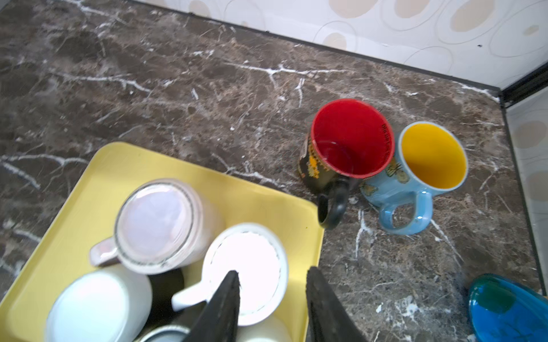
The blue mug located at (425,171) is positioned to the gripper's right.
With respect to the gripper tips, the lateral displacement of the red-lined mug located at (349,146) is 13.2 centimeters to the right.
The image puts the blue mug located at (425,171) at a depth of 27.7 centimeters.
The gap from the gripper tips to the yellow tray located at (122,166) is around 33.4 centimeters.
The red-lined mug located at (349,146) lies at roughly 32.5 centimeters from the camera.
